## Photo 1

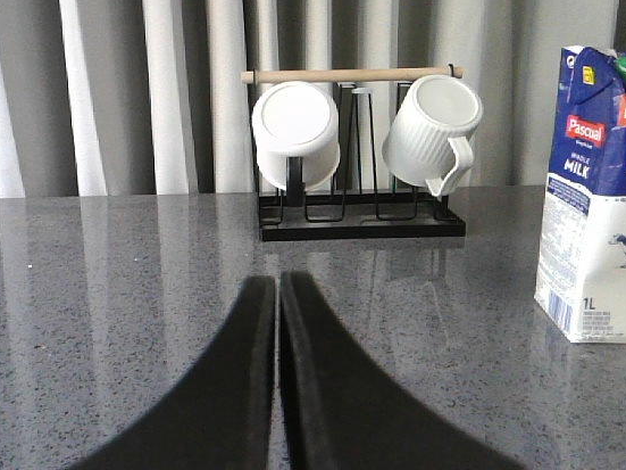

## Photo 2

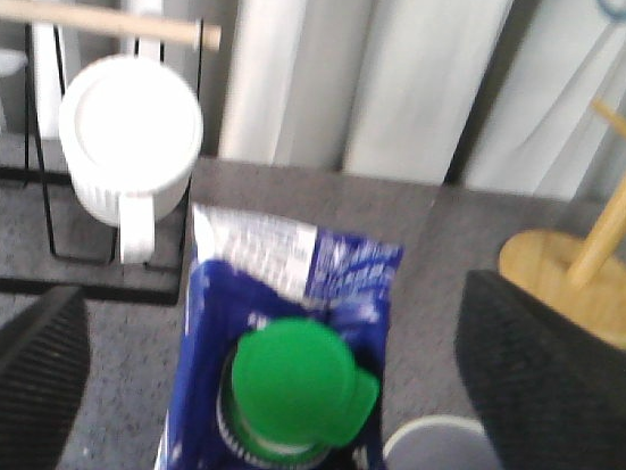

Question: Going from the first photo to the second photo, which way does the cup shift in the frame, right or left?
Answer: left

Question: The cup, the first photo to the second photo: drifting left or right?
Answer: left

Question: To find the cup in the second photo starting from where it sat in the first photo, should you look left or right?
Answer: left

